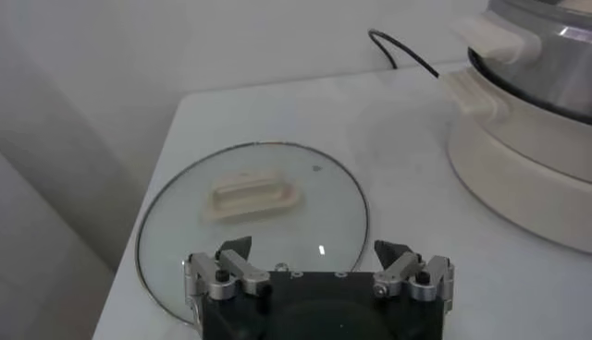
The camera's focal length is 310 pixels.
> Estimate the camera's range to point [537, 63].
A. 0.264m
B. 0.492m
A
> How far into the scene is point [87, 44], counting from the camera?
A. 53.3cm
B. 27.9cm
A
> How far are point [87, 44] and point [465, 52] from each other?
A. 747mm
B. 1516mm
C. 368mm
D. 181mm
A
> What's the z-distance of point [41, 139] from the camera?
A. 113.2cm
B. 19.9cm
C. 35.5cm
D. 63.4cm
D
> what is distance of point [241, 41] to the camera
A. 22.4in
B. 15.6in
A
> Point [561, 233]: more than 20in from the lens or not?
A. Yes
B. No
B
